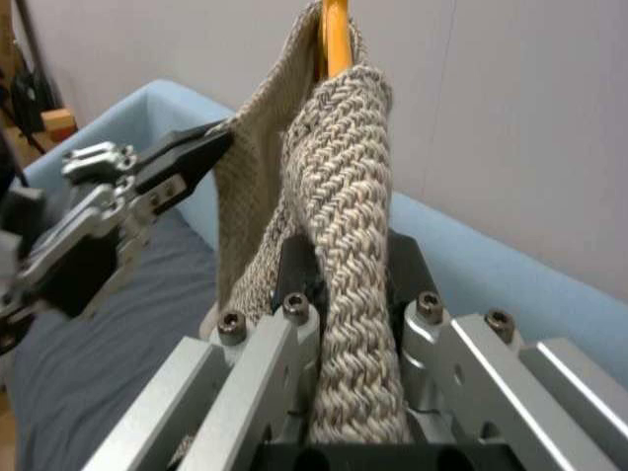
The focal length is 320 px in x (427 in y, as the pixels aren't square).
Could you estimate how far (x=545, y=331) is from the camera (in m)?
0.514

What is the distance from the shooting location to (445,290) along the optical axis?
24.05 inches

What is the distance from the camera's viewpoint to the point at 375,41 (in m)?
0.716

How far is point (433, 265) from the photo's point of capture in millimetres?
629

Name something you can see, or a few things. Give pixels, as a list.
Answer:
- orange hanger (335, 22)
- thick weave (344, 157)
